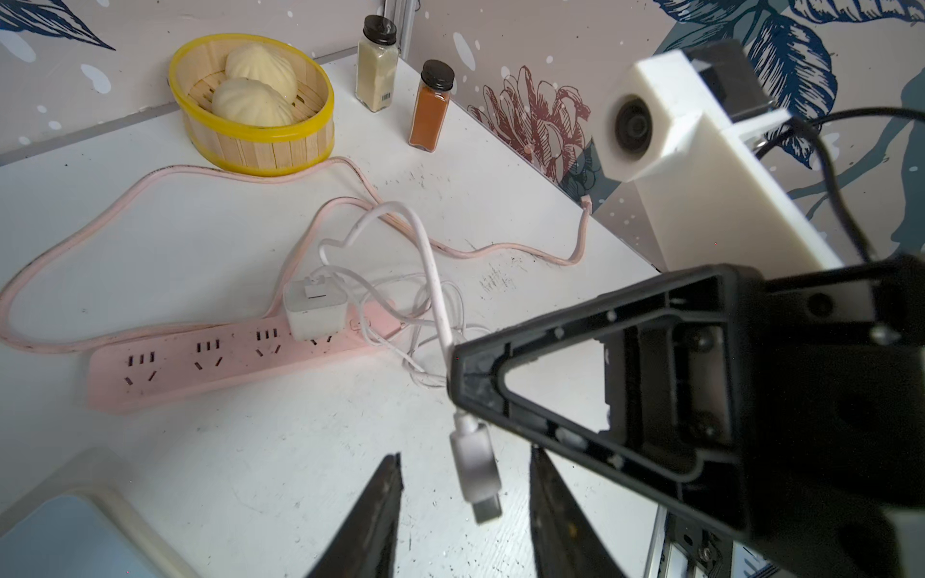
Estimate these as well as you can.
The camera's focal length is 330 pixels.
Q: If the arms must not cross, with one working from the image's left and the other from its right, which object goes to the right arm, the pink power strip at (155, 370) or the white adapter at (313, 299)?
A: The white adapter.
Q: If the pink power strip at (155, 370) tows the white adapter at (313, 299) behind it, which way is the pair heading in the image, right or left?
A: Left.
